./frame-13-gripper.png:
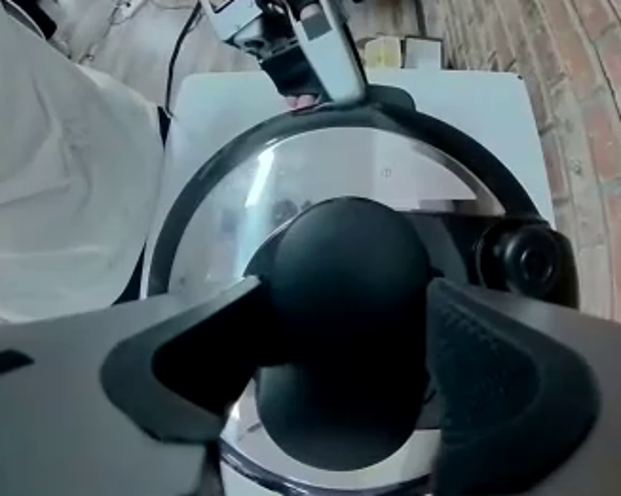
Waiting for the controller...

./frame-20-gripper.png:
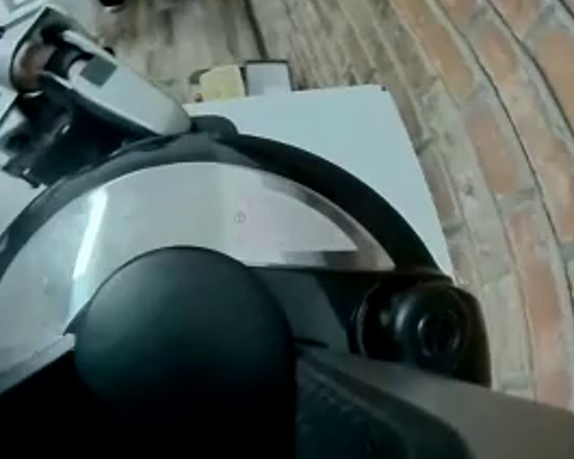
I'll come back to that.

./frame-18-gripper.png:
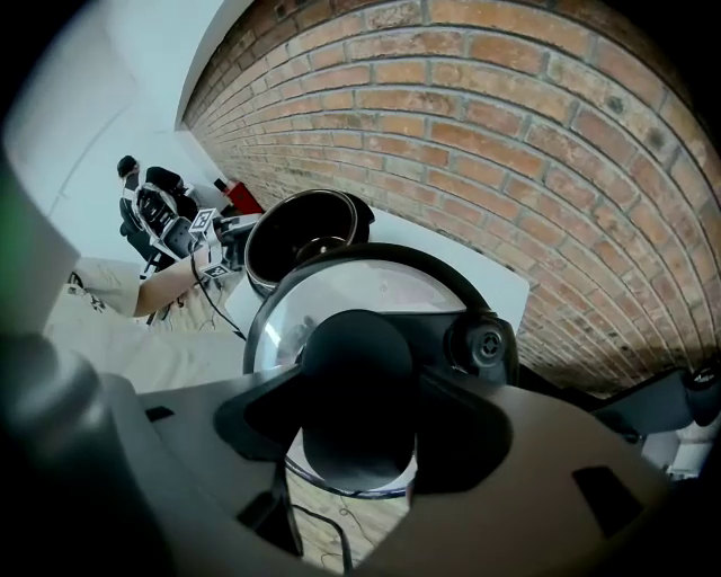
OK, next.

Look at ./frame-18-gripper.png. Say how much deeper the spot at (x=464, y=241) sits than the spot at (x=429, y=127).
About 19.0 cm.

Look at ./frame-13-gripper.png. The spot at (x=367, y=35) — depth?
About 112.9 cm.

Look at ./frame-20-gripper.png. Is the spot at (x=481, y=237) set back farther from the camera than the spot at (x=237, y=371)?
Yes.

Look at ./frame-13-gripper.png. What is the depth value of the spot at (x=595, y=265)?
About 28.5 cm.

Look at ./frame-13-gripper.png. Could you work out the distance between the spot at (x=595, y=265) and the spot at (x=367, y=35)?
About 137.6 cm.

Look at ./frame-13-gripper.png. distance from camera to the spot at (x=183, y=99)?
About 43.9 cm.

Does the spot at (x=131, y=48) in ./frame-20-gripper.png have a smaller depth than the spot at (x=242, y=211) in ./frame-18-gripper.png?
Yes.

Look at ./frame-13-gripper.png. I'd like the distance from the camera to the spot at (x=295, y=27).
About 15.8 cm.

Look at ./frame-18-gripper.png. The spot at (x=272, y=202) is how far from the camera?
About 136.9 cm.

